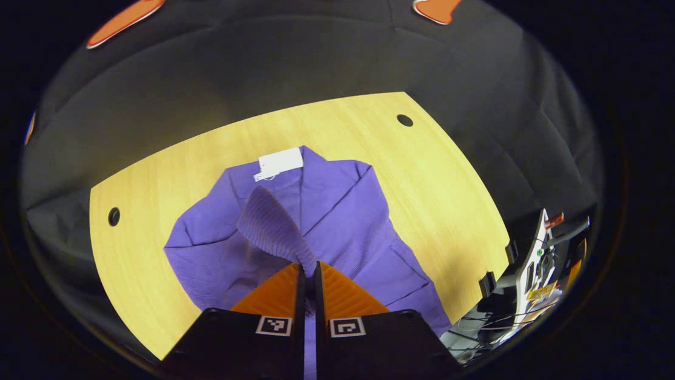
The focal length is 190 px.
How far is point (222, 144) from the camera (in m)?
0.429
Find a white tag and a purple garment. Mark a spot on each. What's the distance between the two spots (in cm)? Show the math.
White tag: at (282, 161), depth ≈ 42.1 cm
Purple garment: at (328, 194), depth ≈ 39.2 cm
Difference in the image plane ≈ 12.7 cm
Depth difference = 42.1 - 39.2 = 2.9 cm
Straight-line distance = √(difference in the image plane² + depth difference²) = √(12.7² + 2.9²) = 13.0 cm
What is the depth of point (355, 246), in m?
0.342
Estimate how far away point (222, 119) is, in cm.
41.7
